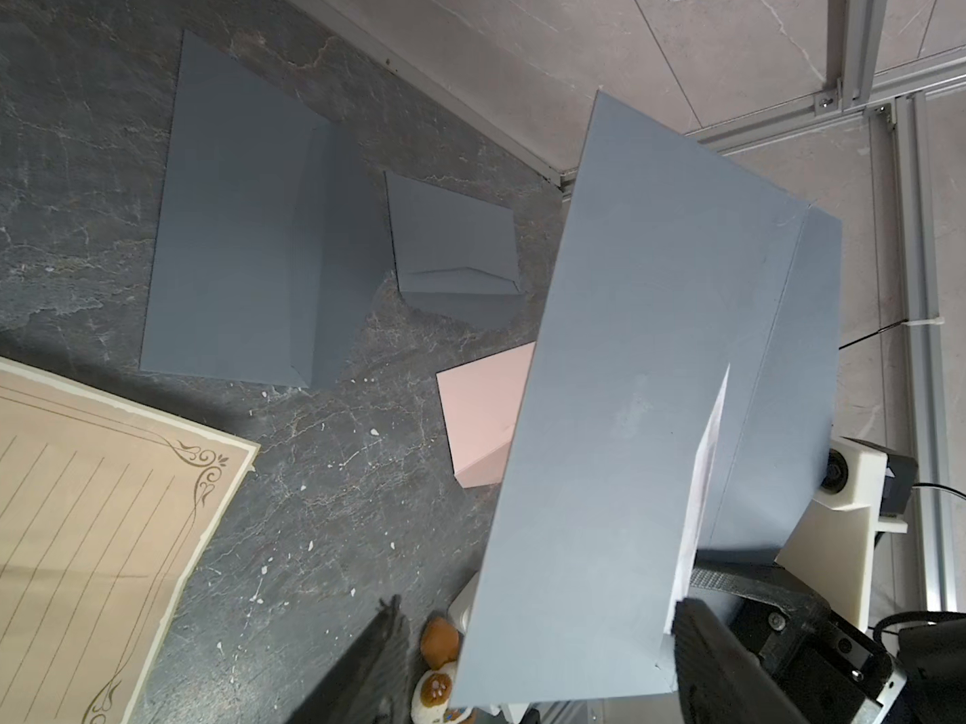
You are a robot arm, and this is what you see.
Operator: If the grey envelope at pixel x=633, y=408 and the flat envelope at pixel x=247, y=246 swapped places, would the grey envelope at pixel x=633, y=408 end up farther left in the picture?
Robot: yes
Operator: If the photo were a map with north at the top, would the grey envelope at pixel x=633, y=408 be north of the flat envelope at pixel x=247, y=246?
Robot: no
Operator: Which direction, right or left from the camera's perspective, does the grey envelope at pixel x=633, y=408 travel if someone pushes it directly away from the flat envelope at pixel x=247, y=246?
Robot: right
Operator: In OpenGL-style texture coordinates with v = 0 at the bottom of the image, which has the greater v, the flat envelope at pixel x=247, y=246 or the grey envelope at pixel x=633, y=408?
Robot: the flat envelope
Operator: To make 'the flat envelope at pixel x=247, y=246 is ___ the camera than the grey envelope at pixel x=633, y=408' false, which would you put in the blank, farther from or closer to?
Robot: closer to
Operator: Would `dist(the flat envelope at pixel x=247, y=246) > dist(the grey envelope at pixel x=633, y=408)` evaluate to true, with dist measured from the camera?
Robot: yes
